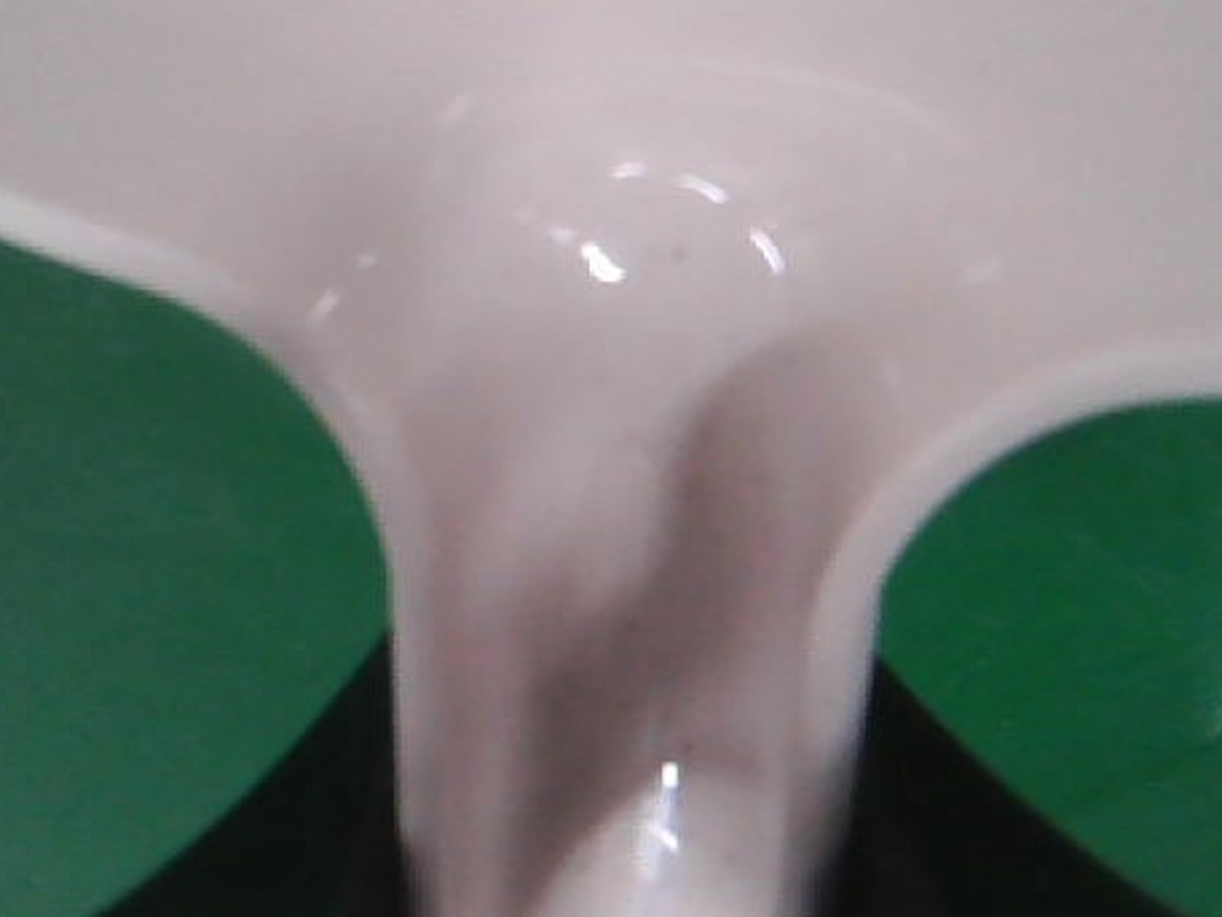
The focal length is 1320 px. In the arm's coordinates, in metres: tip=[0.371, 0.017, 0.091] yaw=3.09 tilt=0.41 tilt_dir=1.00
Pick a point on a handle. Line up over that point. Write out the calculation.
Handle: pixel (623, 845)
Spot straight below the gripper: (611, 687)
Offset right in the picture ≈ 0.004 m
Offset up in the picture ≈ 0.012 m (measured parallel to the ground, though from here the point appears below the landing spot)
Picture right, in the arm's axes = (cos(yaw), sin(yaw)) = (cos(3.09), sin(3.09)) = (-0.999, 0.052)
Picture up, in the arm's axes = (-sin(yaw), cos(yaw)) = (-0.052, -0.999)
Move = offset right × picture right + offset up × picture up = 0.004 × (-0.999, 0.052) + 0.012 × (-0.052, -0.999) = (-0.005, -0.012) m
New position = tip + move = (0.371, 0.017) + (-0.005, -0.012) = (0.366, 0.005) m
Length of the move = √((-0.005)² + (-0.012)²) = 0.013 m
Already lined up (within 0.02 m)? 0.013 < 0.02, so yes
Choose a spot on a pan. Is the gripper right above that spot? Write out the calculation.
Pan: pixel (652, 97)
Spot straight below the gripper: (611, 687)
Offset right in the picture ≈ -0.004 m
Offset up in the picture ≈ 0.042 m
Picture right, in the arm's axes = (cos(yaw), sin(yaw)) = (cos(3.09), sin(3.09)) = (-0.999, 0.052)
Picture up, in the arm's axes = (-sin(yaw), cos(yaw)) = (-0.052, -0.999)
Move = offset right × picture right + offset up × picture up = -0.004 × (-0.999, 0.052) + 0.042 × (-0.052, -0.999) = (0.002, -0.042) m
New position = tip + move = (0.371, 0.017) + (0.002, -0.042) = (0.373, -0.025) m
Length of the move = √(0.002² + (-0.042)²) = 0.042 m
Lined up (within 0.02 m)? 0.042 ≥ 0.02, so no
